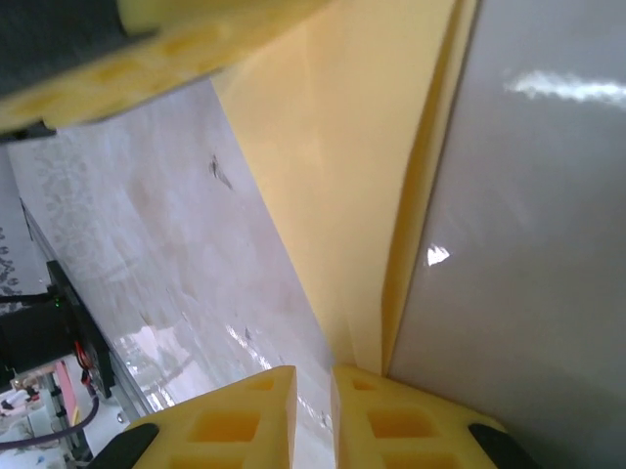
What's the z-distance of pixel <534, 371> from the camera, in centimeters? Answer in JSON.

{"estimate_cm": 5.8}

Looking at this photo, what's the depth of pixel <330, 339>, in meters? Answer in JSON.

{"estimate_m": 0.094}

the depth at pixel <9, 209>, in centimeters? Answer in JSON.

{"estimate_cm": 57.9}

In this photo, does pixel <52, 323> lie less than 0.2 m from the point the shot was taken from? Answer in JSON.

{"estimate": false}

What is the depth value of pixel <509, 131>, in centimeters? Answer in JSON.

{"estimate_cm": 5.3}

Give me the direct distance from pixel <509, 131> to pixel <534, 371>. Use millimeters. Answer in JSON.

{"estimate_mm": 36}

